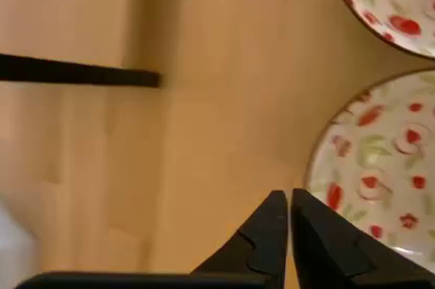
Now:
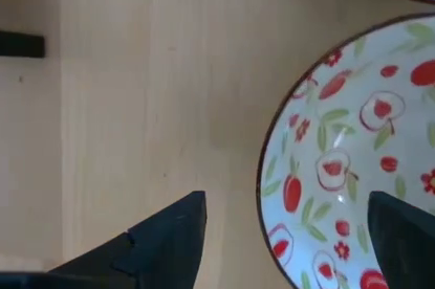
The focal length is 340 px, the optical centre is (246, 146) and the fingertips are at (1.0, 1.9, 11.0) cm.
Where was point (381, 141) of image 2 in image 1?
[411, 163]
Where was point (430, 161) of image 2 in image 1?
out of view
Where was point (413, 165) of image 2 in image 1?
out of view
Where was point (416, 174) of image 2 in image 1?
out of view
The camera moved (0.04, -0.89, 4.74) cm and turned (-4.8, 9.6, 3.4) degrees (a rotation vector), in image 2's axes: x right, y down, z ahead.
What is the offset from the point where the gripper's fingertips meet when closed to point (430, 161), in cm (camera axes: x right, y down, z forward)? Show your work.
Same point in image 1: out of view, so can't triangulate
Depth by eye: about 15.5 cm
Right of the camera = (x - centre x) * depth / focal length = (430 - 246) * 15.5 / 340 = 8.4 cm
Down from the camera = (y - centre y) * depth / focal length = (161 - 146) * 15.5 / 340 = 0.7 cm
From the fingertips = (right, down, depth) - fingertips = (8.4, 0.7, 15.5) - (1.0, 1.9, 11.0) = (7.4, -1.2, 4.5) cm
If I closed now, would that point be between the fingertips? no
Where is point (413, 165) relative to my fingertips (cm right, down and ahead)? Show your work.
Same point in image 1: out of view, so can't triangulate
Depth by eye: about 15.6 cm
Right of the camera = (x - centre x) * depth / focal length = (413 - 246) * 15.6 / 340 = 7.7 cm
Down from the camera = (y - centre y) * depth / focal length = (165 - 146) * 15.6 / 340 = 0.9 cm
From the fingertips = (right, down, depth) - fingertips = (7.7, 0.9, 15.6) - (1.0, 1.9, 11.0) = (6.7, -1.0, 4.6) cm
If I closed now, would that point be between the fingertips? no
